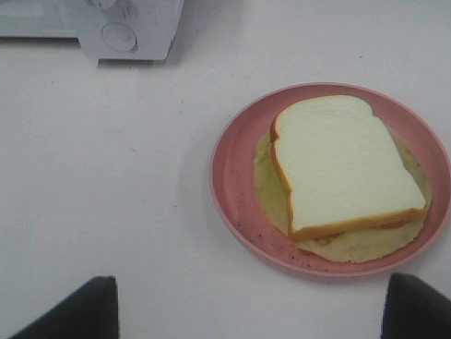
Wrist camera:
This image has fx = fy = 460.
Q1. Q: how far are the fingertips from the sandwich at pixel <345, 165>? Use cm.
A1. The fingertips are 27.1 centimeters from the sandwich at pixel <345, 165>.

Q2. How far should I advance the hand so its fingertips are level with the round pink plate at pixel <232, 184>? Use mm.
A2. 298 millimeters in the pointing direction.

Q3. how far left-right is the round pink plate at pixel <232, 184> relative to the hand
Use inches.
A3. Around 0.4 inches left.

